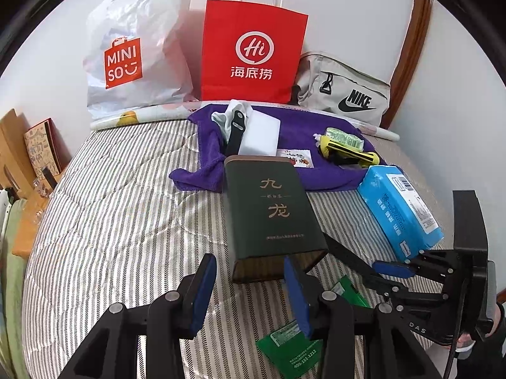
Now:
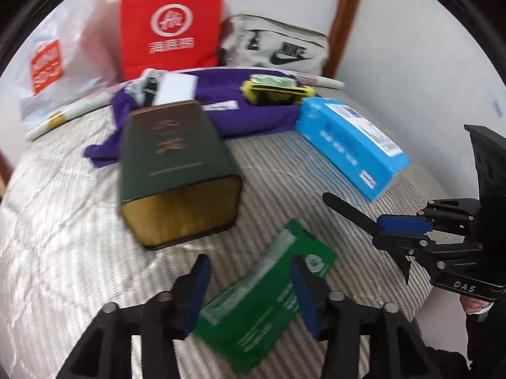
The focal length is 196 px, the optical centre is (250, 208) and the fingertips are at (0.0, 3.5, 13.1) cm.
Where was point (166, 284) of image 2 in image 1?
[246, 313]
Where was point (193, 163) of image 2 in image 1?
[297, 234]
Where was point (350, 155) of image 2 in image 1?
[397, 227]
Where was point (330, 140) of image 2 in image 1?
[384, 209]
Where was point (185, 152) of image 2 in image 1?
[289, 220]
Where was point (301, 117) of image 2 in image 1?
[364, 182]
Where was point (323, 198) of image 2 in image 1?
[371, 264]
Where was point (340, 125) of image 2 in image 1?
[394, 199]
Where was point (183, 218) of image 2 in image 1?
[272, 268]
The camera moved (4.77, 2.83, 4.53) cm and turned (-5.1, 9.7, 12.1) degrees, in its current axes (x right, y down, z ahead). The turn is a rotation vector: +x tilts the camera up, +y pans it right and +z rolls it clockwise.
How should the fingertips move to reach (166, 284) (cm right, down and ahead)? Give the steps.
Same point in image 1: (246, 313)
Lens distortion: too large to triangulate
Estimated depth ≈ 12.5 cm
Right of the camera ≈ -6.1 cm
Down from the camera ≈ 5.5 cm
From the fingertips = (right, down, depth) - fingertips = (-6.1, 5.5, 12.5) - (0.0, 3.5, 13.1) = (-6.1, 2.0, -0.6) cm
Would closing now pinch that exact spot? no
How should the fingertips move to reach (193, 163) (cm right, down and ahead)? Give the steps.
Same point in image 1: (297, 234)
Lens distortion: small
With the camera's turn undone = (297, 234) rotated by (5.1, -9.7, -12.1) degrees = (265, 209)
Shift in x = 265 - 193 = 72 px
Pixels from centre = 265 - 250 = 15 px
Depth = (focal length · move right - pixels from centre · move ahead) / shift = (196 · 4.77 - 15 · 4.53) / 72 = (934.92 - 67.95) / 72 = 866.97 / 72 = 12.0 cm
Right of the camera ≈ -3.7 cm
Down from the camera ≈ -2.9 cm
From the fingertips = (right, down, depth) - fingertips = (-3.7, -2.9, 12.0) - (0.0, 3.5, 13.1) = (-3.7, -6.4, -1.1) cm
Would closing now pinch that exact spot? no
